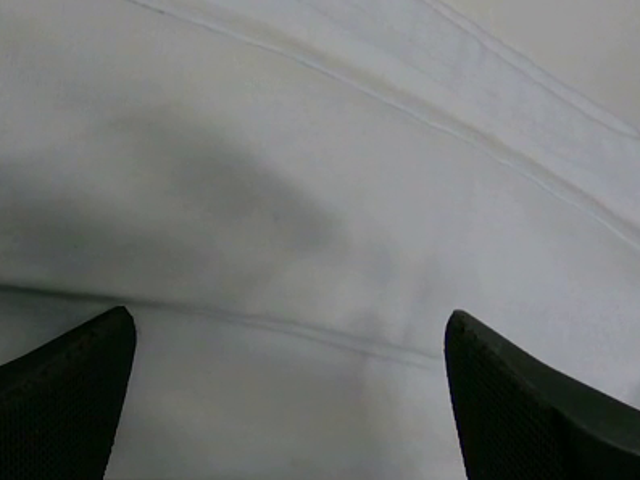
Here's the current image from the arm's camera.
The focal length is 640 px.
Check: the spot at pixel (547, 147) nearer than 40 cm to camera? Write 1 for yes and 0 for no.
1
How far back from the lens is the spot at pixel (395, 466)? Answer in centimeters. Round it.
Looks like 20 cm.
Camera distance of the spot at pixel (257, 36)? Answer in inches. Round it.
The spot at pixel (257, 36) sits about 7 in away.
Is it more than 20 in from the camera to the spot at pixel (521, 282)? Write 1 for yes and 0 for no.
0
